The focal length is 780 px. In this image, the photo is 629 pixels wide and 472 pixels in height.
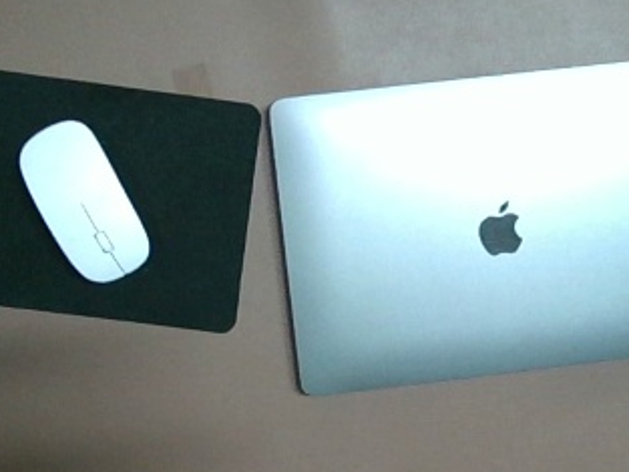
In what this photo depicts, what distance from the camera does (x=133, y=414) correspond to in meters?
0.554

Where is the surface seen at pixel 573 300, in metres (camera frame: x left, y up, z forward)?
(-0.187, -0.047, 0.567)

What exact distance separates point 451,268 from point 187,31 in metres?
0.246

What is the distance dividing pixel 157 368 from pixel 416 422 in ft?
0.638

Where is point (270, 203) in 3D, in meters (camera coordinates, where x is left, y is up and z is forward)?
(0.031, 0.022, 0.552)

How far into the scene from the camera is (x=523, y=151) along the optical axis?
0.559 meters

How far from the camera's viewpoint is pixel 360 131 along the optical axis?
549 millimetres

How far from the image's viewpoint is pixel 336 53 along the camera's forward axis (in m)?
0.550

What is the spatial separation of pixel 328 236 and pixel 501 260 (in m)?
0.125

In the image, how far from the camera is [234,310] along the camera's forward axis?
1.821 feet

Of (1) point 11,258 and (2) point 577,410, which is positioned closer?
(1) point 11,258

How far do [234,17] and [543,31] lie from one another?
21.4 centimetres

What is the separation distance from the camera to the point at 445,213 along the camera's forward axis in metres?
0.557

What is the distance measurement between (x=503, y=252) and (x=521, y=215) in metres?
0.028

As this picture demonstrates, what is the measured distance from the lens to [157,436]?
0.556 meters

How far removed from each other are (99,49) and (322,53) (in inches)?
5.99

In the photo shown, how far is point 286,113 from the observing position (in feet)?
1.784

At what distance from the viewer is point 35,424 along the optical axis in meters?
0.549

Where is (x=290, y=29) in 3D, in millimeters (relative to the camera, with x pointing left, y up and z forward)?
(17, 140, 547)
